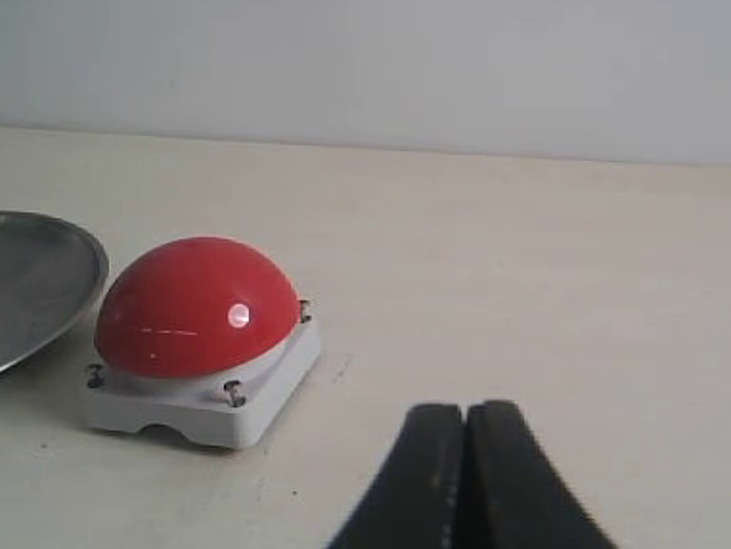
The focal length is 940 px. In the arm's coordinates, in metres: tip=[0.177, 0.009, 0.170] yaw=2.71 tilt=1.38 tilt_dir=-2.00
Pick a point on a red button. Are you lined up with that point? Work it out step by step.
Red button: pixel (198, 308)
Spot straight below the gripper: below the image
Gap right in the image ≈ -0.111 m
Gap up in the image ≈ 0.242 m
Image right, in the arm's axes = (cos(yaw), sin(yaw)) = (cos(2.71), sin(2.71)) = (-0.908, 0.418)
Image up, in the arm's axes = (-sin(yaw), cos(yaw)) = (-0.418, -0.908)
Move = gap right × image right + gap up × image up = -0.111 × (-0.908, 0.418) + 0.242 × (-0.418, -0.908) = (0.000, -0.266) m
Goal = tip + move = (0.177, 0.009) + (0.000, -0.266) = (0.177, -0.257) m
Length of the move = √(0.000² + (-0.266)²) = 0.266 m
Lined up (within 0.02 m)? 0.266 ≥ 0.02, so no
